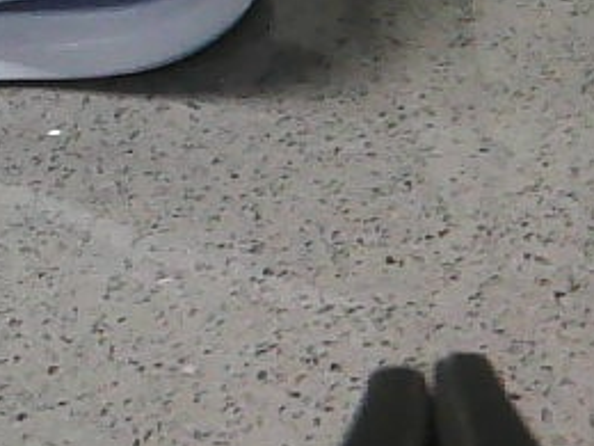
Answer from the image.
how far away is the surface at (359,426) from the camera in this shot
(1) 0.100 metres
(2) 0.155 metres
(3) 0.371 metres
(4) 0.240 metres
(1) 0.100 metres
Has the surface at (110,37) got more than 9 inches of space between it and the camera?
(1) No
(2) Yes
(2) Yes
